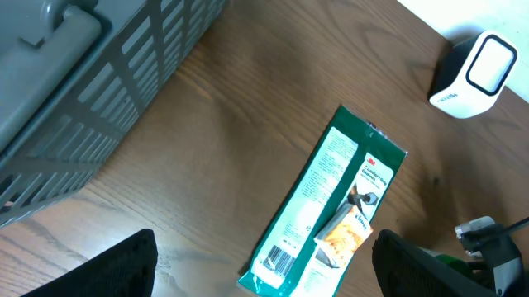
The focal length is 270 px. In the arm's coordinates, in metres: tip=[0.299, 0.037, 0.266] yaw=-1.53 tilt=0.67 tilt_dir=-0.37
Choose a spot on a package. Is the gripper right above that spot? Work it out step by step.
Package: pixel (345, 176)
Spot straight below the gripper: (202, 202)
Offset right in the picture ≈ 0.208 m
Offset up in the picture ≈ 0.037 m
Picture right, in the arm's axes = (cos(yaw), sin(yaw)) = (cos(-1.53), sin(-1.53)) = (0.041, -0.999)
Picture up, in the arm's axes = (-sin(yaw), cos(yaw)) = (0.999, 0.041)
Move = offset right × picture right + offset up × picture up = 0.208 × (0.041, -0.999) + 0.037 × (0.999, 0.041) = (0.045, -0.206) m
New position = tip + move = (0.299, 0.037) + (0.045, -0.206) = (0.344, -0.169) m
Length of the move = √(0.045² + (-0.206)²) = 0.211 m
Lined up (within 0.02 m)? 0.211 ≥ 0.02, so no
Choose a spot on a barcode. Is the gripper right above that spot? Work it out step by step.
Barcode: pixel (278, 262)
Spot straight below the gripper: (202, 202)
Offset right in the picture ≈ 0.101 m
Offset up in the picture ≈ -0.080 m
Picture right, in the arm's axes = (cos(yaw), sin(yaw)) = (cos(-1.53), sin(-1.53)) = (0.041, -0.999)
Picture up, in the arm's axes = (-sin(yaw), cos(yaw)) = (0.999, 0.041)
Move = offset right × picture right + offset up × picture up = 0.101 × (0.041, -0.999) + (-0.080) × (0.999, 0.041) = (-0.076, -0.104) m
New position = tip + move = (0.299, 0.037) + (-0.076, -0.104) = (0.223, -0.067) m
Length of the move = √((-0.076)² + (-0.104)²) = 0.129 m
Lined up (within 0.02 m)? 0.129 ≥ 0.02, so no
